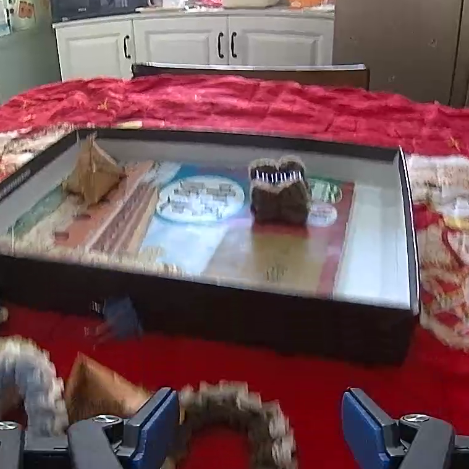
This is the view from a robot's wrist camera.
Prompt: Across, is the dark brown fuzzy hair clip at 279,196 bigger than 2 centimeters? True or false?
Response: True.

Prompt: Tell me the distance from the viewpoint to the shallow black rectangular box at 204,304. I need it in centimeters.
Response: Estimated at 23.3 centimeters.

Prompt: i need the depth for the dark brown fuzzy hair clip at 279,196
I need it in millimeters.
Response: About 321 millimeters from the camera.

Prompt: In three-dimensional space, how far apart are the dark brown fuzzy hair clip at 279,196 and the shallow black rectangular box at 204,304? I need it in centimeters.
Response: Roughly 12.1 centimeters in a straight line.

